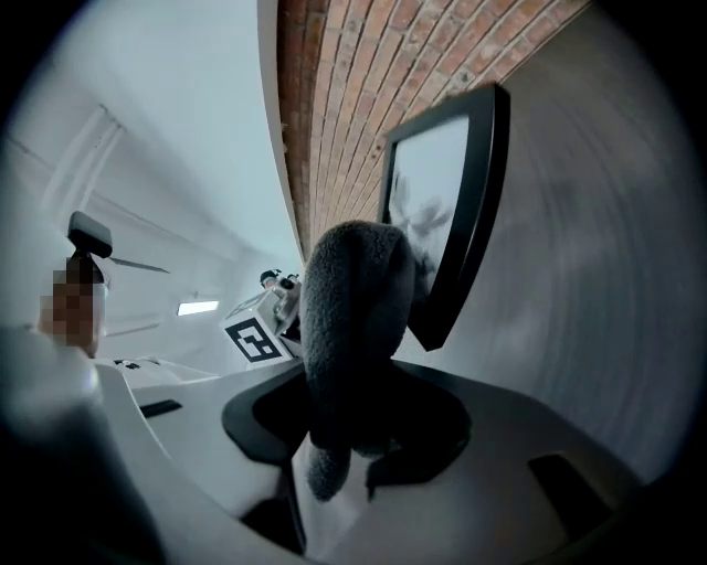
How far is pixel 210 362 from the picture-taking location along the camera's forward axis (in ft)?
10.39

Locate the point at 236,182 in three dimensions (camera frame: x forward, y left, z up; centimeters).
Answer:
(104.1, 88.4, 74.6)

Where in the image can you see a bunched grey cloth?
[354,310]

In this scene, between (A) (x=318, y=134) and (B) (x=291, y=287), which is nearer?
(B) (x=291, y=287)

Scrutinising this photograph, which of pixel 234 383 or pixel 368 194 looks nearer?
pixel 234 383

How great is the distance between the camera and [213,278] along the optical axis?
2898 millimetres

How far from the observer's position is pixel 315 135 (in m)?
0.66

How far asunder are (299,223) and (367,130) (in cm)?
141.8

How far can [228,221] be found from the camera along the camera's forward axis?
6.667 feet

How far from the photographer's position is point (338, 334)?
0.07 metres

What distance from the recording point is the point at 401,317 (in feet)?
0.27

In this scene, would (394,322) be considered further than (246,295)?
No

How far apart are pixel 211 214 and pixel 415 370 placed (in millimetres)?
2948

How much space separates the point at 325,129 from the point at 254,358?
0.90m

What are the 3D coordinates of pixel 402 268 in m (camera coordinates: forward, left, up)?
(0.080, -0.025, 0.005)

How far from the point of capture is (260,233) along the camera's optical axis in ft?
7.22

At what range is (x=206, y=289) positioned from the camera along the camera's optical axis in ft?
8.93

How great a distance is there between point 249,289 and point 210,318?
45.06 inches
